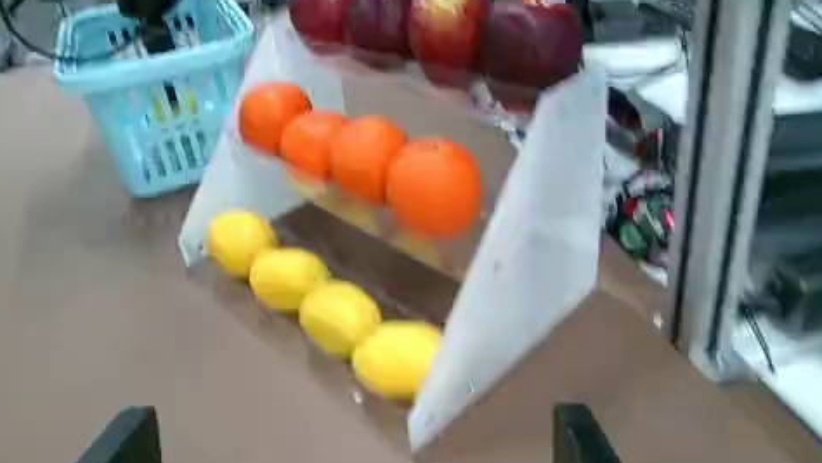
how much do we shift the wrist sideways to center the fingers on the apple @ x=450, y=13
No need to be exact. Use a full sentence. Seen from the wrist camera, the apple @ x=450, y=13 is offset from the fingertips by 0.05 meters to the right.
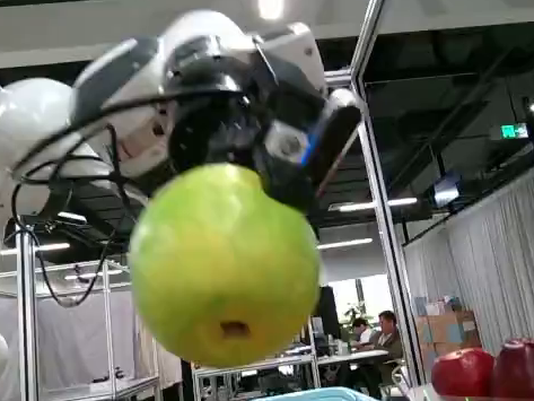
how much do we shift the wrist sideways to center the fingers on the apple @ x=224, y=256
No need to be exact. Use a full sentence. Seen from the wrist camera, the apple @ x=224, y=256 is offset from the fingertips by 0.02 meters to the left.
